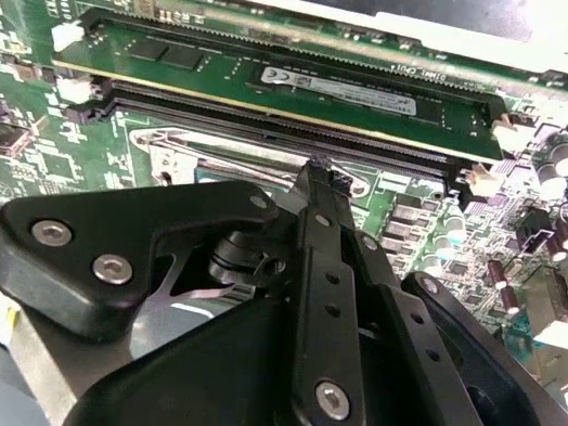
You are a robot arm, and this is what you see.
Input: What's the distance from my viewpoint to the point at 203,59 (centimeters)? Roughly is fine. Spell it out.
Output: thirteen centimetres
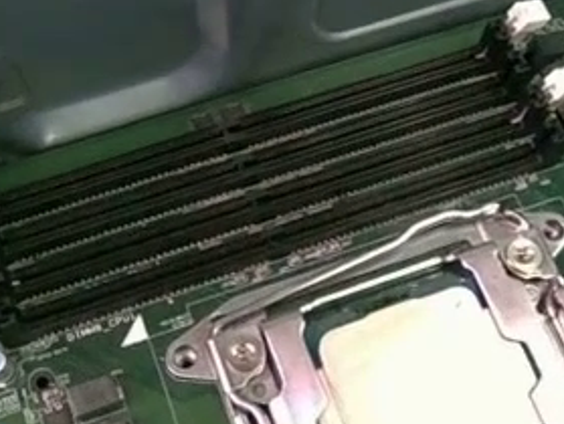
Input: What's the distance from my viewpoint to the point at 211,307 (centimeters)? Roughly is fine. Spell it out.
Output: nineteen centimetres
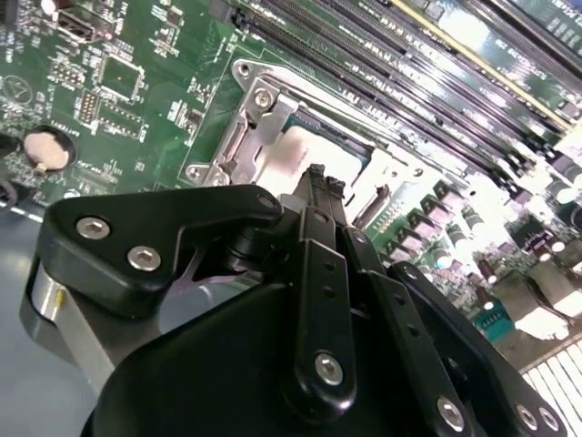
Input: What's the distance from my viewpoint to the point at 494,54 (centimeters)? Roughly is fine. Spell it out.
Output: fourteen centimetres
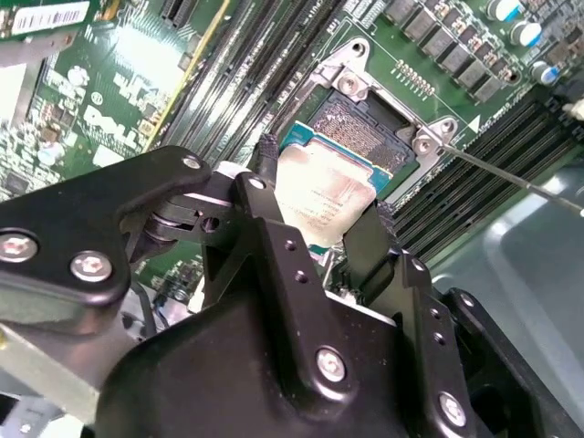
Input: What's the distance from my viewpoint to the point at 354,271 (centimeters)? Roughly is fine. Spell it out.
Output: fourteen centimetres
